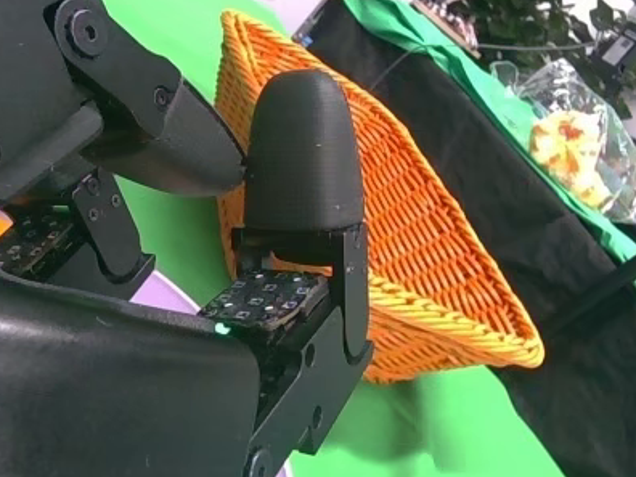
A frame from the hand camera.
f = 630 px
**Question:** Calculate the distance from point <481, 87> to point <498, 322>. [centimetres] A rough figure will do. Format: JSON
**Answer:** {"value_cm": 76}

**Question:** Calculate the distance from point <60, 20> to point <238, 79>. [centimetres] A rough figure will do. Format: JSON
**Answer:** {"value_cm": 31}

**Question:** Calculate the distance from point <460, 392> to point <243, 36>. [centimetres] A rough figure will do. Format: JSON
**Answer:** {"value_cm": 30}

